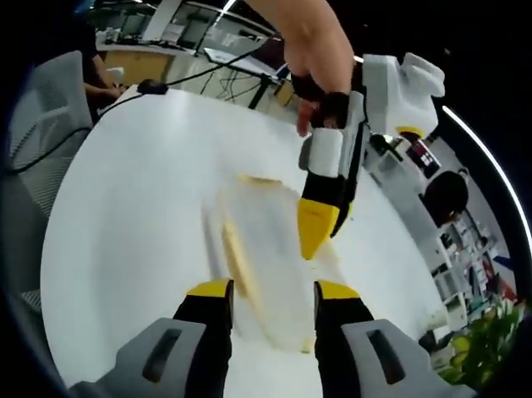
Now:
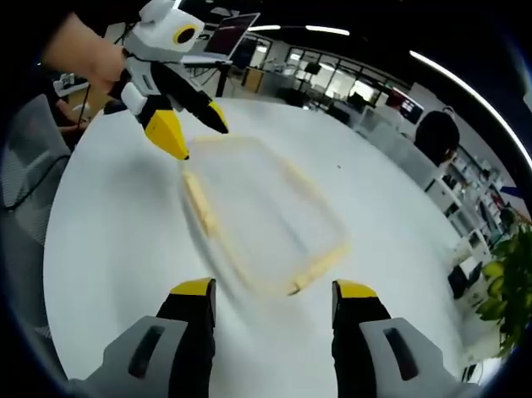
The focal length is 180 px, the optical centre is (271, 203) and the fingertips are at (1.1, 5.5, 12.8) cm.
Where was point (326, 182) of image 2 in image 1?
[340, 235]
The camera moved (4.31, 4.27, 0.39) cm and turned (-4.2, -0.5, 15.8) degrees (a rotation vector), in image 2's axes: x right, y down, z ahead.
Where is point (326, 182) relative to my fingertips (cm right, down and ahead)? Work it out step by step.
In image 1: (340, 235)
Lens distortion: too large to triangulate
Estimated depth ≈ 33.9 cm
Right of the camera ≈ 10.8 cm
Down from the camera ≈ -4.1 cm
Offset = (right, down, depth) - fingertips = (10.8, -4.1, 33.9) - (1.1, 5.5, 12.8) = (9.7, -9.6, 21.1) cm
Would closing now pinch that exact spot? no
